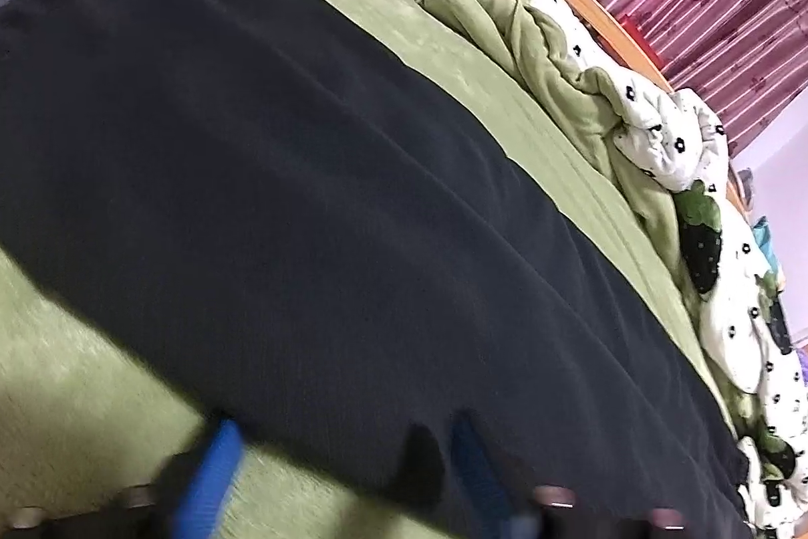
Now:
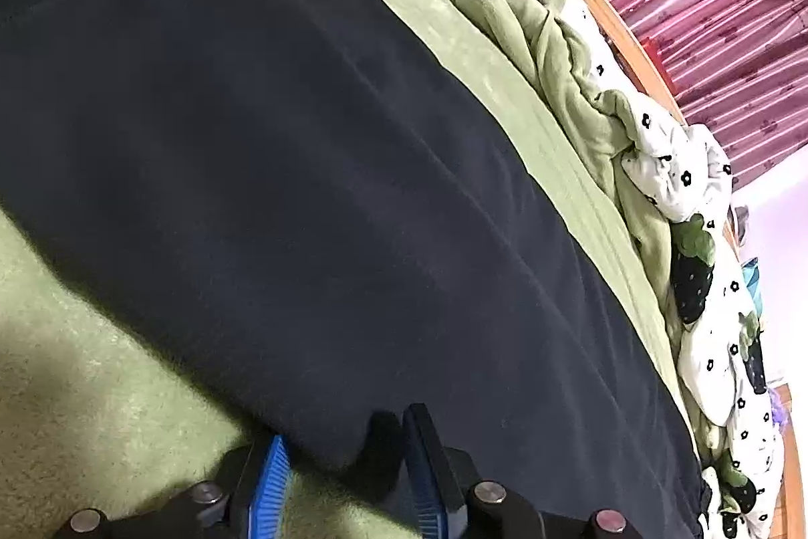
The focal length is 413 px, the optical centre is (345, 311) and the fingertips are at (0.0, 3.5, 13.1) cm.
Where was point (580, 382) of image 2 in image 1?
[588, 362]
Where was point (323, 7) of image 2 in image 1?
[273, 26]
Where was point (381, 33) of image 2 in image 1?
[338, 43]
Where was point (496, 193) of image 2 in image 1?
[474, 182]
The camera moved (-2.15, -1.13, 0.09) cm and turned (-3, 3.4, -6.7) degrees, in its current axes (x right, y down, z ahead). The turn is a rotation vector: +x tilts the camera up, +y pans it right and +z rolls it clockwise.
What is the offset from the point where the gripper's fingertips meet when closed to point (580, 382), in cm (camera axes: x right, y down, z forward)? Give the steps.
In image 1: (588, 362)
Lens distortion: too large to triangulate
Depth by eye ≈ 19.1 cm
Right of the camera ≈ 12.4 cm
Down from the camera ≈ 3.7 cm
From the fingertips = (right, down, depth) - fingertips = (12.4, 3.7, 19.1) - (0.0, 3.5, 13.1) = (12.4, 0.2, 6.0) cm
Is that point where the fingertips would close? no
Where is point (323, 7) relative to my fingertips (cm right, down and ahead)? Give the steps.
In image 1: (273, 26)
Lens distortion: too large to triangulate
Depth by eye ≈ 19.5 cm
Right of the camera ≈ -1.3 cm
Down from the camera ≈ -17.9 cm
From the fingertips = (right, down, depth) - fingertips = (-1.3, -17.9, 19.5) - (0.0, 3.5, 13.1) = (-1.3, -21.4, 6.4) cm
Is that point where the fingertips would close? no
